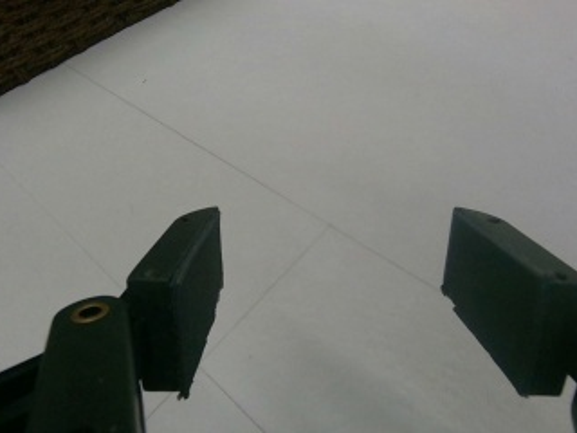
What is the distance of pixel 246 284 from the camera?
19.0 cm

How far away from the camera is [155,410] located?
16.0 cm

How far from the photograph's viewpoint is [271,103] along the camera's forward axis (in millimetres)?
272

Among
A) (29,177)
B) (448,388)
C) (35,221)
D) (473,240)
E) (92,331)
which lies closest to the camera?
(92,331)

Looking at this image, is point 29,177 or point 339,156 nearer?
point 339,156

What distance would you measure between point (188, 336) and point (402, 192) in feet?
0.537

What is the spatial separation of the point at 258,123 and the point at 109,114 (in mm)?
114

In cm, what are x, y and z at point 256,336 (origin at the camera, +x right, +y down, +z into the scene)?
(-1.4, 5.3, 17.4)

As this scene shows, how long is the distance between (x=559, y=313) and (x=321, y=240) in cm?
13.6

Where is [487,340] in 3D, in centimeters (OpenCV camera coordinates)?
(4.3, 2.6, 8.2)

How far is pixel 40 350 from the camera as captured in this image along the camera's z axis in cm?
18.2

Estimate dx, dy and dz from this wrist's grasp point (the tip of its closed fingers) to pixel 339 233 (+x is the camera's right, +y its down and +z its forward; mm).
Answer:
(15, 2, 89)

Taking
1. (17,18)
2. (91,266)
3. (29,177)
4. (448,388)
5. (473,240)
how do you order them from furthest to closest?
(17,18), (29,177), (91,266), (448,388), (473,240)

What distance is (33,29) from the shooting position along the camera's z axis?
0.311m

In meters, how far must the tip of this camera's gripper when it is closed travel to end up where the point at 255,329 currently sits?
0.082

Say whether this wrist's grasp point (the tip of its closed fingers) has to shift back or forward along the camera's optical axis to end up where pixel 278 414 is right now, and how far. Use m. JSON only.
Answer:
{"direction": "forward", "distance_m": 0.041}

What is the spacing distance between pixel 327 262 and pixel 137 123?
0.174m

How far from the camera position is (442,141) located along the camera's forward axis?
23.1 centimetres

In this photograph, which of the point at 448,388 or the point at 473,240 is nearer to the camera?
the point at 473,240

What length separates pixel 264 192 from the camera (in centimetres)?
22.4

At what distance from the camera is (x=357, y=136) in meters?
0.242

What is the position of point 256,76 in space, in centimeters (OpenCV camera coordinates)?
(-2.3, -10.5, 29.3)

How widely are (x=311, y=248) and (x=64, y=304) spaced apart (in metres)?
0.125

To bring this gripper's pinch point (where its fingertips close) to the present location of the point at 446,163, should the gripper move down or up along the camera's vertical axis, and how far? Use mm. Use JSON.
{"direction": "up", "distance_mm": 37}

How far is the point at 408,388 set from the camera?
6.00 inches

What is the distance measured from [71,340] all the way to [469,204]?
0.631 ft
